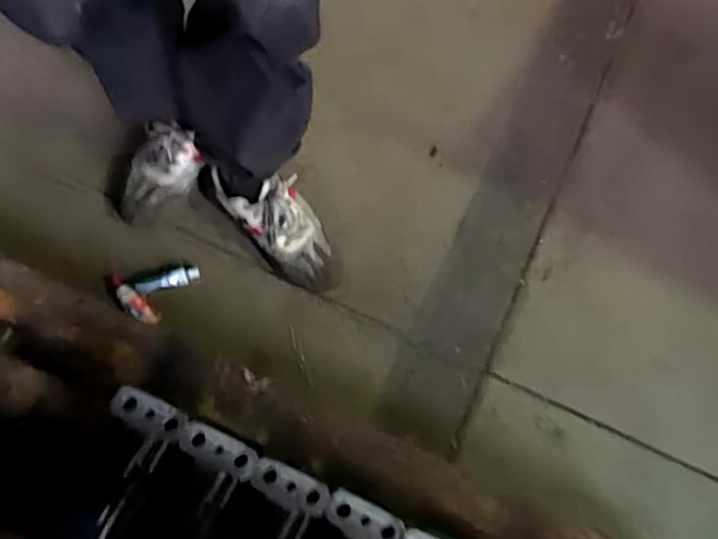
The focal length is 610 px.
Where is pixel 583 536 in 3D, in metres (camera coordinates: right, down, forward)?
(0.250, 0.297, 0.677)

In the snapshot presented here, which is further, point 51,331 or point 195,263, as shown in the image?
point 195,263

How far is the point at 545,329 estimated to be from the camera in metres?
0.867

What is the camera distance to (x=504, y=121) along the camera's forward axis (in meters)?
0.979

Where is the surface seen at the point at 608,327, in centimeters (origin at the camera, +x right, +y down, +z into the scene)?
(36.2, 8.3, 87.8)

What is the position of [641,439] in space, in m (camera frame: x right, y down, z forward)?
(0.384, 0.231, 0.825)

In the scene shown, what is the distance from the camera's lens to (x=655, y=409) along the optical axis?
843mm

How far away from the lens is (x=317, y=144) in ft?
3.078

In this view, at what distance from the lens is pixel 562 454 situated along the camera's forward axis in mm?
814

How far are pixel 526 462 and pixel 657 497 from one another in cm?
17.9

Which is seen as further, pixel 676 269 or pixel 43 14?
pixel 676 269

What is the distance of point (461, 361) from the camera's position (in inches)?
33.18

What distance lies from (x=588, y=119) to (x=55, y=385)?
855 millimetres

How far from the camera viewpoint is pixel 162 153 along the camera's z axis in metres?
0.831

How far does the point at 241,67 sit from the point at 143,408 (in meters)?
0.358

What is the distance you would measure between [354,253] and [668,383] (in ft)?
1.587

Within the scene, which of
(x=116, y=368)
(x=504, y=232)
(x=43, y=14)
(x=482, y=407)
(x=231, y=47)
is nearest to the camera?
(x=43, y=14)

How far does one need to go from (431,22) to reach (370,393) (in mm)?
653

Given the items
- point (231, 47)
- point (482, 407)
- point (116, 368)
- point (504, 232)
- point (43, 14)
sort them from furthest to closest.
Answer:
point (504, 232) → point (482, 407) → point (116, 368) → point (231, 47) → point (43, 14)

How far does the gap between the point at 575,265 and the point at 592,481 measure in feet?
0.992

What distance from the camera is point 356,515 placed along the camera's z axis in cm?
60.8

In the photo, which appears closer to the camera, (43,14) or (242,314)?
(43,14)

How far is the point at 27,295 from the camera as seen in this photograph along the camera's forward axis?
714mm
